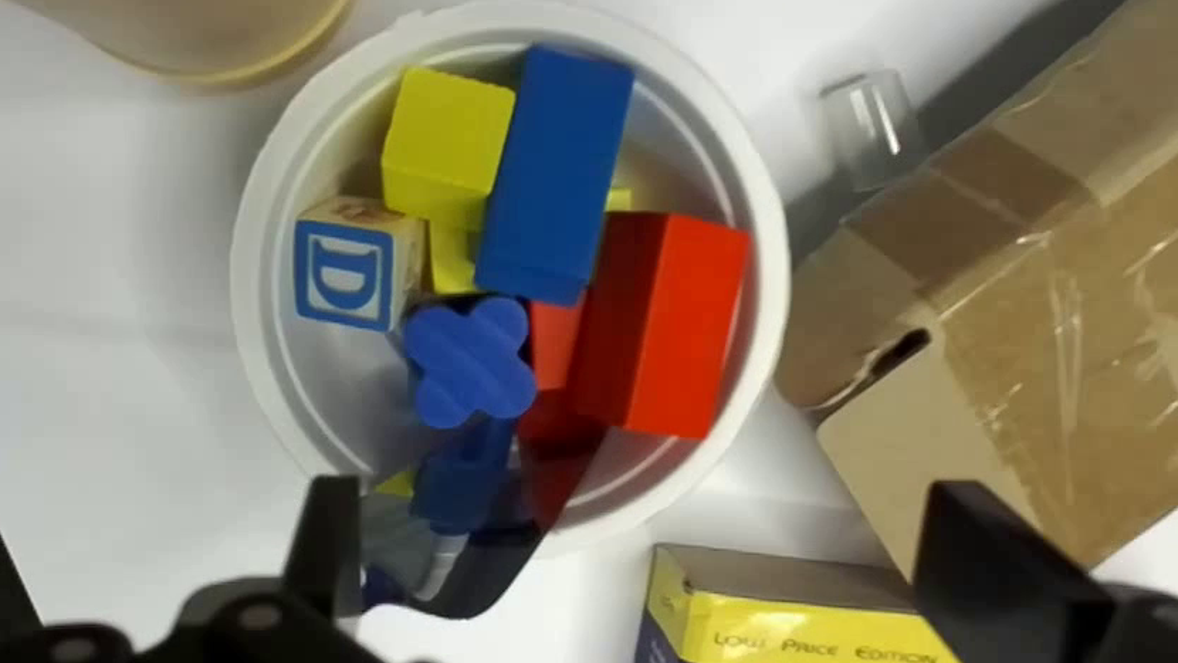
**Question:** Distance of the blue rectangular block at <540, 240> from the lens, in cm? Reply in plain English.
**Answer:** The blue rectangular block at <540, 240> sits 26.2 centimeters from the camera.

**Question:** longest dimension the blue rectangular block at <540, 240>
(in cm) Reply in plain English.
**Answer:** Tip to tip, the blue rectangular block at <540, 240> measures about 6.3 centimeters.

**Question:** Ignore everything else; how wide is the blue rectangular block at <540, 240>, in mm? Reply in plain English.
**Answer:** The real-world width of the blue rectangular block at <540, 240> is close to 28 millimeters.

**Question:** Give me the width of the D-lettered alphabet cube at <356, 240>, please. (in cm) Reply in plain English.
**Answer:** The real width of the D-lettered alphabet cube at <356, 240> is roughly 3.6 centimeters.

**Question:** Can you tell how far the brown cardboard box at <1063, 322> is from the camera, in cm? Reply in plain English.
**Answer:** The brown cardboard box at <1063, 322> lies at roughly 28.5 centimeters from the camera.

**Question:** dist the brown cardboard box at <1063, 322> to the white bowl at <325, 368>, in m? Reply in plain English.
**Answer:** The Euclidean distance from the brown cardboard box at <1063, 322> to the white bowl at <325, 368> measures 0.205 meters.

